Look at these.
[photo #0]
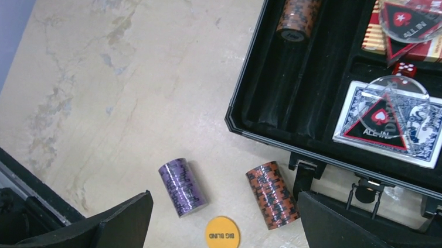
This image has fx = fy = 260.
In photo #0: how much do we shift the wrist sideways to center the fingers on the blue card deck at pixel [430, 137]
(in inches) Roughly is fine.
right: 7 inches

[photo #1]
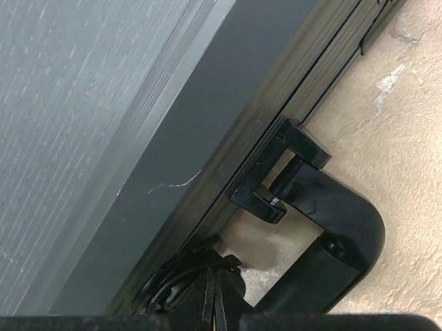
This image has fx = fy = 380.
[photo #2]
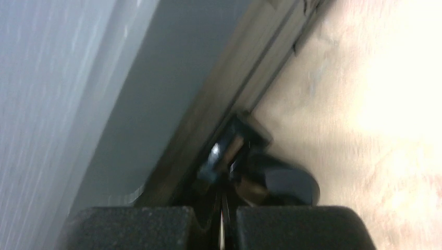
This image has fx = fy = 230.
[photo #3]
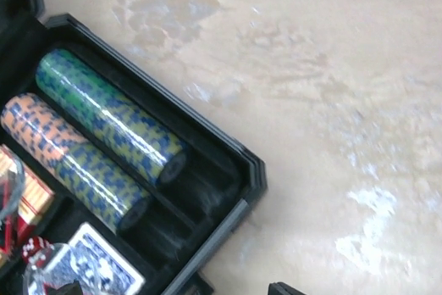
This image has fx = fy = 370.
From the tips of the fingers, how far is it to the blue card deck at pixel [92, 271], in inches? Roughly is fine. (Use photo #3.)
6 inches

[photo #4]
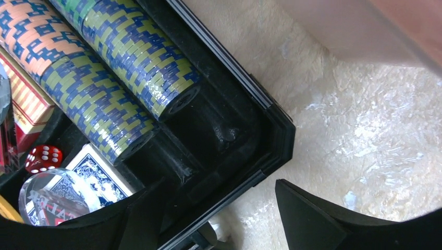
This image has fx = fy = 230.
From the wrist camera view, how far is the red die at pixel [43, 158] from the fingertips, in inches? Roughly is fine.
6 inches

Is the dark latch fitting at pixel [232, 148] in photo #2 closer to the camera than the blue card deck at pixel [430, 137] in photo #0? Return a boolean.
true

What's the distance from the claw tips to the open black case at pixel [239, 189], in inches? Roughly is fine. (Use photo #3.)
5 inches

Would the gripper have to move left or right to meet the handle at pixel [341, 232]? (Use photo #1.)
right

